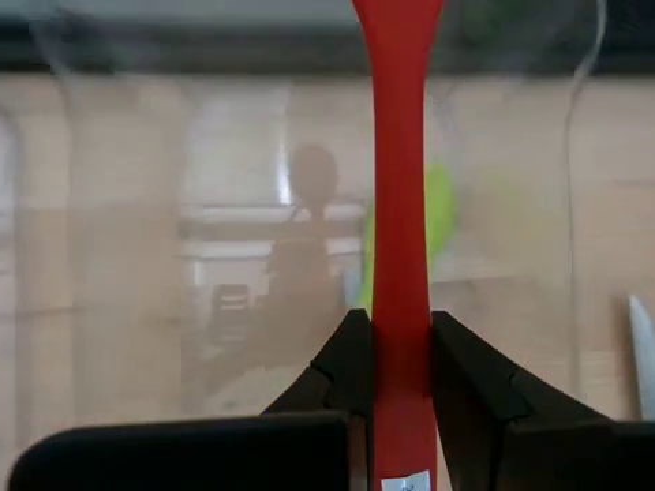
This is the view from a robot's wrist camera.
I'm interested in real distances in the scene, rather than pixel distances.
Between the spot at pixel x=568, y=64 and the spot at pixel x=77, y=382, the distance is 31 cm.
Comparing the spot at pixel x=418, y=222 and the spot at pixel x=210, y=152, the more distant object is the spot at pixel x=210, y=152.
Straight-line distance, the spot at pixel x=341, y=284 to the spot at pixel x=210, y=152: 9 cm.
In camera coordinates, the spot at pixel x=77, y=382 has a depth of 22 cm.
The z-distance from the camera to the spot at pixel x=568, y=64 is 23 cm.
The camera's distance to the spot at pixel x=341, y=284 comes out to 23 cm.
From where the picture was taken, the spot at pixel x=300, y=37 is about 23 cm away.
The segment joining the spot at pixel x=257, y=157 and the spot at pixel x=300, y=37 has a length of 7 cm.
